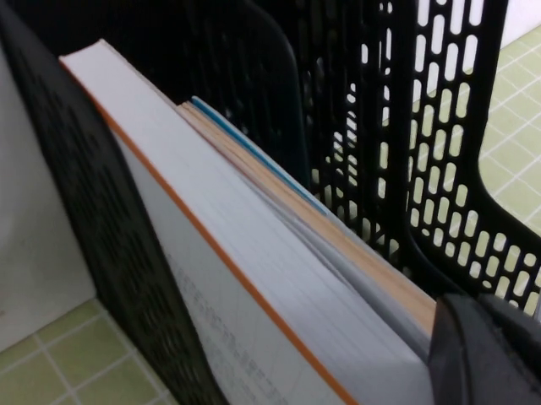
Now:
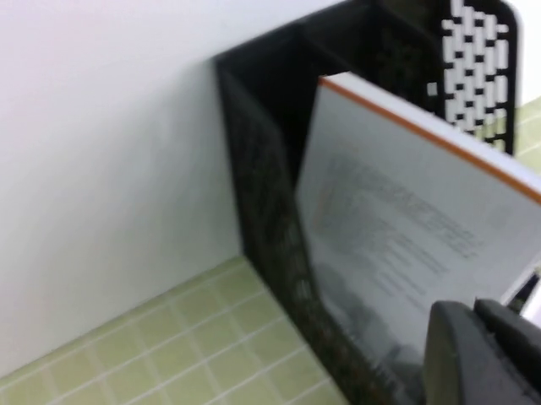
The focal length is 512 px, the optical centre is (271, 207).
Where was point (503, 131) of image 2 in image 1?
[463, 114]
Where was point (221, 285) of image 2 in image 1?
[63, 351]
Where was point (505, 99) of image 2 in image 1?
[471, 68]
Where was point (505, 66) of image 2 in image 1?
[478, 21]
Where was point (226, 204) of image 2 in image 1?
[65, 229]
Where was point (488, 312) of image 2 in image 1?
on the gripper
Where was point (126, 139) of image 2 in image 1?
out of view
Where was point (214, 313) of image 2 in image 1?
[52, 399]
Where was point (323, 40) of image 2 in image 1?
out of view
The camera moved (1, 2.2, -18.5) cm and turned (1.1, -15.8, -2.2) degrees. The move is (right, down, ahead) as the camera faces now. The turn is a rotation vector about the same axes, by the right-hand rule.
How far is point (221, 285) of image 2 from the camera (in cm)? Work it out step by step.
In image 1: (63, 351)
Lens distortion: small
Without the rotation = (63, 351) rotated by (-1.1, 15.8, 2.2) degrees = (209, 346)
Disparity in y = 346 - 285 = 61 px
Pixels from centre = 346 - 207 = 139 px
Depth = (focal length * move down - pixels from centre * move ahead) / disparity = (512 * 2.2 - 139 * (-18.5)) / 61 = (1126.4 - (-2571.5)) / 61 = 3697.9 / 61 = 60.6 cm
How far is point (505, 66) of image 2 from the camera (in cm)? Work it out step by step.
In image 1: (478, 21)
Lens distortion: small
Without the rotation = (478, 21) rotated by (-1.1, 15.8, 2.2) degrees = (675, 13)
Disparity in x = 675 - 505 = 170 px
Pixels from centre = 675 - 271 = 404 px
Depth = (focal length * move right - pixels from centre * move ahead) / disparity = (512 * 1 - 404 * (-18.5)) / 170 = (512 - (-7474)) / 170 = 7986 / 170 = 47.0 cm
